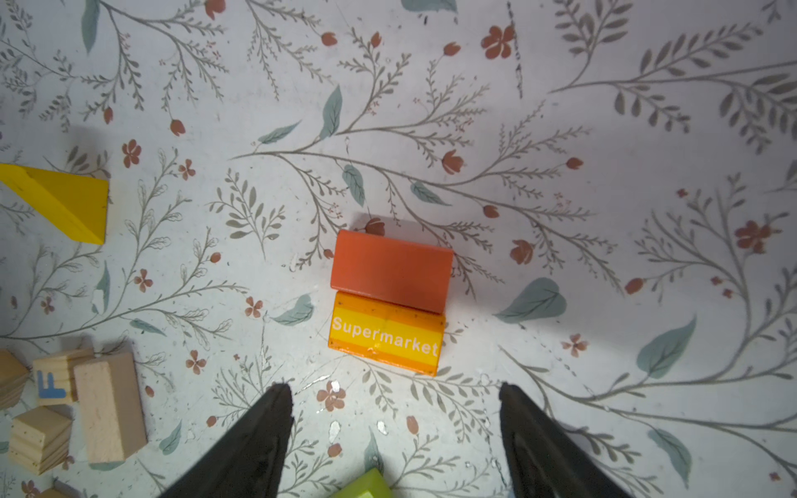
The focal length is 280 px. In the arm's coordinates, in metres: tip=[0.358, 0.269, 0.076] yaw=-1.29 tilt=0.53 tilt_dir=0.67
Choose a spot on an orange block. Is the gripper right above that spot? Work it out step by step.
Orange block: at (390, 270)
Spot straight below the gripper: (412, 354)
Gap right in the image ≈ -0.010 m
Gap up in the image ≈ 0.038 m
Image right, in the arm's axes = (cos(yaw), sin(yaw)) = (cos(-1.29), sin(-1.29)) = (0.277, -0.961)
Image up, in the arm's axes = (-sin(yaw), cos(yaw)) = (0.961, 0.277)
Move = gap right * image right + gap up * image up = -0.010 * (0.277, -0.961) + 0.038 * (0.961, 0.277) = (0.034, 0.020) m
Goal = tip + move = (0.358, 0.269) + (0.034, 0.020) = (0.392, 0.289) m
Length of the move = sqrt(0.034^2 + 0.020^2) = 0.039 m
Lined up (within 0.02 m)? 0.039 >= 0.02, so no
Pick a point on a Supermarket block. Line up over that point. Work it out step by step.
Supermarket block: at (386, 335)
Spot straight below the gripper: (412, 354)
Gap right in the image ≈ -0.012 m
Gap up in the image ≈ 0.008 m
Image right, in the arm's axes = (cos(yaw), sin(yaw)) = (cos(-1.29), sin(-1.29)) = (0.277, -0.961)
Image up, in the arm's axes = (-sin(yaw), cos(yaw)) = (0.961, 0.277)
Move = gap right * image right + gap up * image up = -0.012 * (0.277, -0.961) + 0.008 * (0.961, 0.277) = (0.004, 0.014) m
Goal = tip + move = (0.358, 0.269) + (0.004, 0.014) = (0.362, 0.283) m
Length of the move = sqrt(0.004^2 + 0.014^2) = 0.015 m
Lined up to begin with (within 0.02 m)? 0.015 < 0.02, so yes
